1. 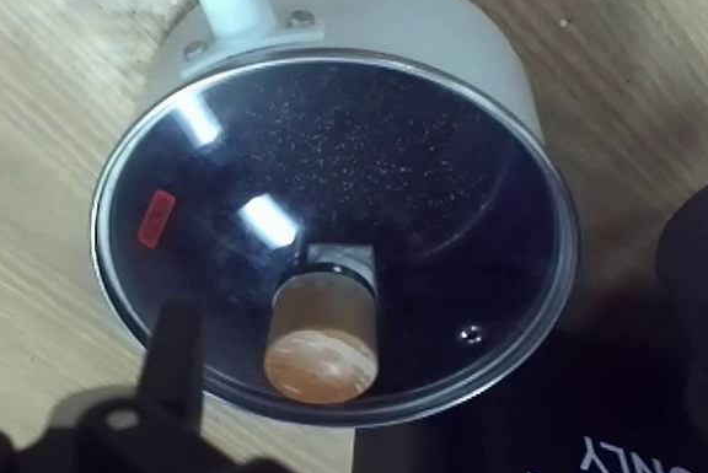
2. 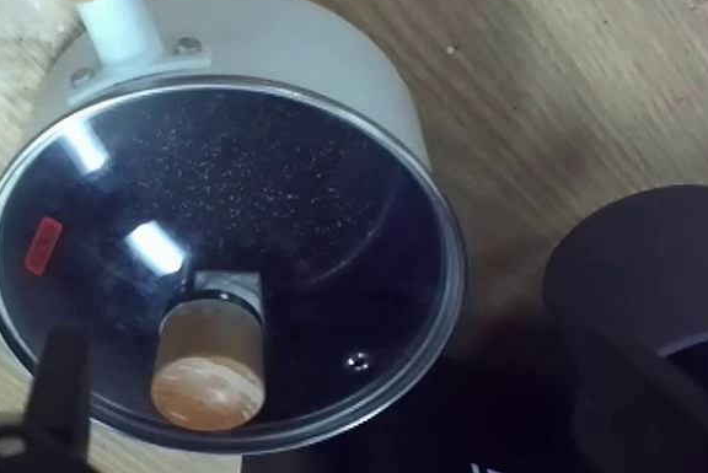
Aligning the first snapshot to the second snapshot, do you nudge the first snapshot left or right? Left.
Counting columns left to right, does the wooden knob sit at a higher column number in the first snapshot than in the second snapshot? Yes.
